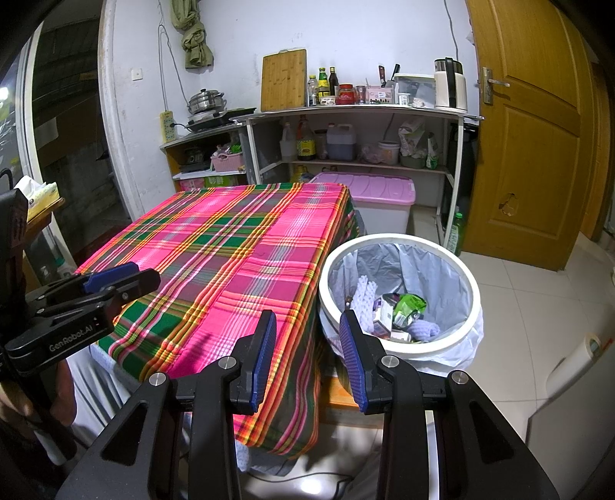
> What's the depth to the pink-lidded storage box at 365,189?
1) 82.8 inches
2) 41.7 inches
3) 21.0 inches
2
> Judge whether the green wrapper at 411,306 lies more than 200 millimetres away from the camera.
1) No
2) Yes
2
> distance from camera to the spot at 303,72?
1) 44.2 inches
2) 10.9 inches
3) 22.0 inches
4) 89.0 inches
1
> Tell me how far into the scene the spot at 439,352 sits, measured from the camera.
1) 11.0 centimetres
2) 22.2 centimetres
2
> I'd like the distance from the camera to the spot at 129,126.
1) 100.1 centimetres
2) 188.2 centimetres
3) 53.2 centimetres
1
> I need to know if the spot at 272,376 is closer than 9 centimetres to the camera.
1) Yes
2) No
2
